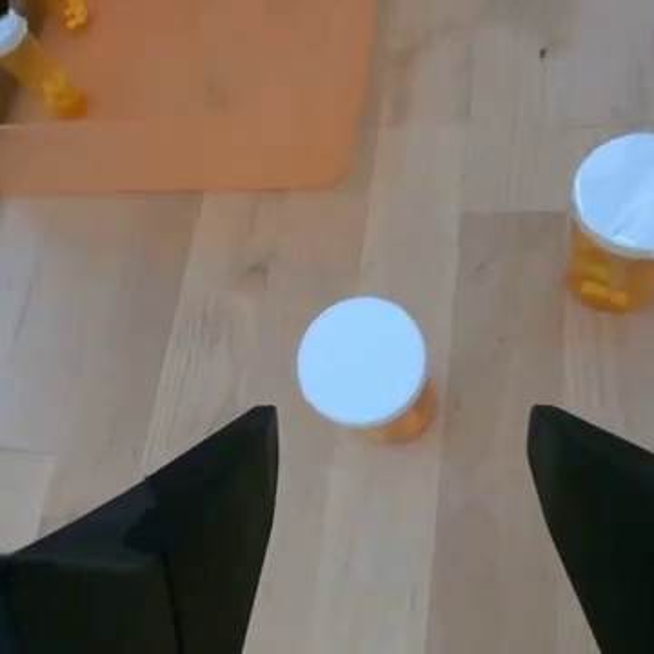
Query: After a left-right flip of the picture, where would the white cap at pixel (362, 344) sit relative to the bottle at pixel (4, 37): left or right?
Result: Left
Query: If pixels are streamed from the bottom row upward, does the bottle at pixel (4, 37) arrive before the white cap at pixel (362, 344)?
Result: No
Query: After rotating the picture half a turn, is the bottle at pixel (4, 37) on the right or left of the white cap at pixel (362, 344)?
Result: Right
